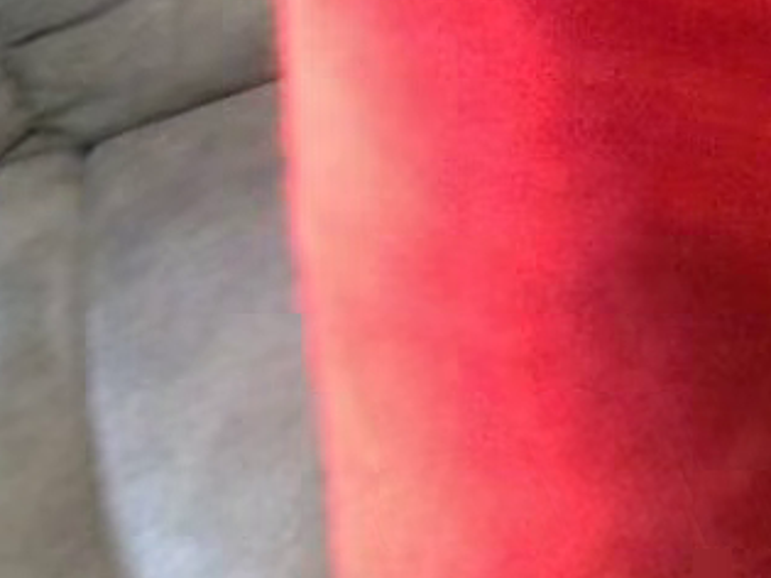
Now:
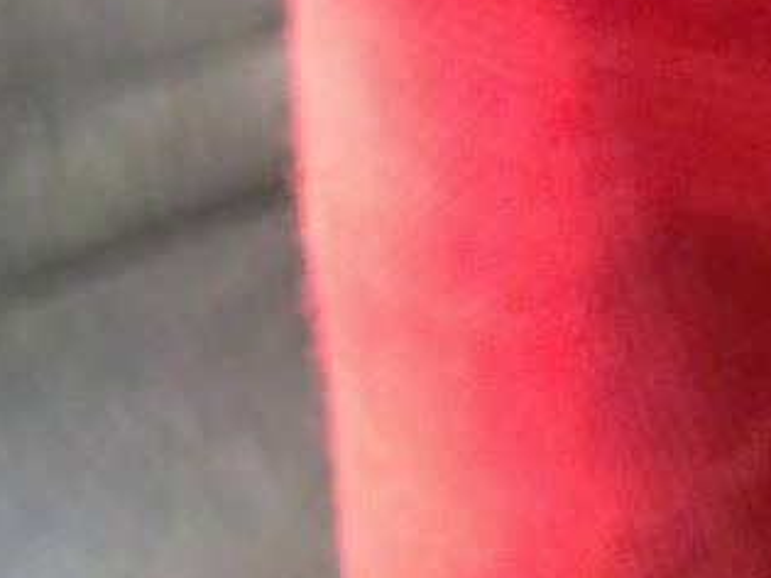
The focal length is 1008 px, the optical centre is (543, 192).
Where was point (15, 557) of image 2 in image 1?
[222, 319]
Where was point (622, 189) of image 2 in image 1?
moved
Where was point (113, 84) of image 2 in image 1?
out of view
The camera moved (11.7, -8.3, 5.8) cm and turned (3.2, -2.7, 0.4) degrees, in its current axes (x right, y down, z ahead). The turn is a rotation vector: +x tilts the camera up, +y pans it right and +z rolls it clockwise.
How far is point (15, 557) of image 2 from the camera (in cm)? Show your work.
In image 1: (222, 319)
Lens distortion: small
With the camera's turn undone = (222, 319) rotated by (-3.2, 2.7, -0.4) degrees = (272, 377)
Shift in x = 272 - 15 = 257 px
Pixels from centre = 272 - 543 = -271 px
Depth = (focal length · move right - pixels from centre · move ahead) / shift = (1008 · 11.7 - (-271) · 5.8) / 257 = (11793.6 - (-1571.8)) / 257 = 13365.4 / 257 = 52.0 cm
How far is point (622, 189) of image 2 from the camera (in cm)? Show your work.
In image 1: it moved, so can't triangulate
Estimated depth ≈ 5.3 cm
